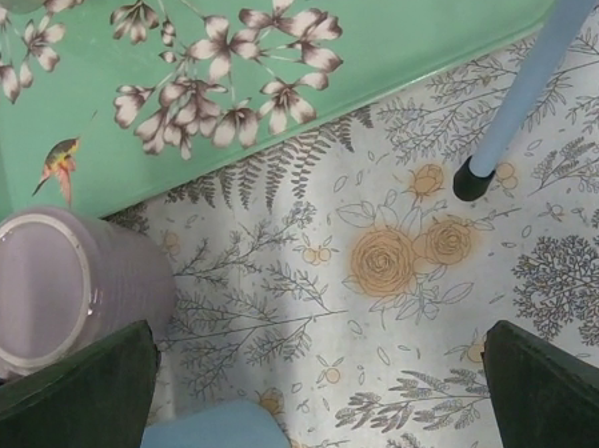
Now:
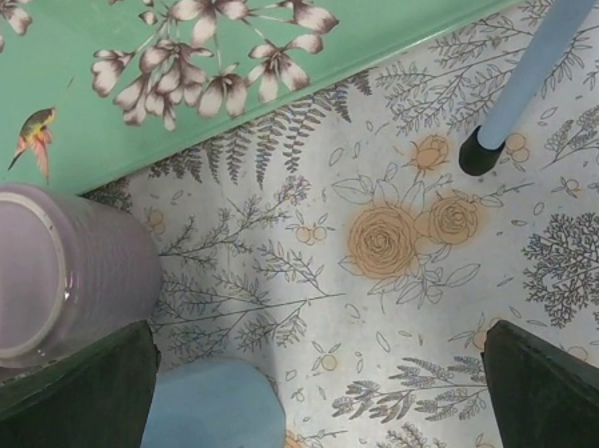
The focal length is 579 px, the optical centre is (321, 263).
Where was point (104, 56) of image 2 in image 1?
[126, 91]
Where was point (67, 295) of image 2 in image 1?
[90, 310]
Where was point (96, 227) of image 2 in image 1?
[118, 246]
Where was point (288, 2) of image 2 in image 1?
[297, 43]
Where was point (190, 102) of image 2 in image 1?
[205, 133]
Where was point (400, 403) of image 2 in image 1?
[400, 413]
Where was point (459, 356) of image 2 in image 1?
[454, 369]
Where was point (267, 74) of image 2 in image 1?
[277, 108]
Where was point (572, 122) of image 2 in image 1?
[556, 152]
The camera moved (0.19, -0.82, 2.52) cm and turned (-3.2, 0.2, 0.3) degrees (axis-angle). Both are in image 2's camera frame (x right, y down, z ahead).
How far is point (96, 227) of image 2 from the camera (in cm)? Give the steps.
Match in image 1: (118, 246)
Lens distortion: small
With the camera's turn undone = (118, 246) rotated by (3.2, -0.2, -0.3) degrees = (115, 215)
Shift in x = 115 - 96 = 19 px
Pixels from centre = 115 - 321 = -206 px
Depth = (focal length * move right - pixels from centre * move ahead) / shift = (579 * 0.19 - (-206) * 2.52) / 19 = (110.01 - (-519.12)) / 19 = 629.13 / 19 = 33.1 cm
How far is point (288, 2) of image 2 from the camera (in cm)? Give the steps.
Match in image 1: (297, 43)
Lens distortion: small
With the camera's turn undone = (297, 43) rotated by (3.2, -0.2, -0.3) degrees = (293, 5)
Shift in x = 293 - 288 = 5 px, too small to triangulate
Depth ~ 34.6 cm
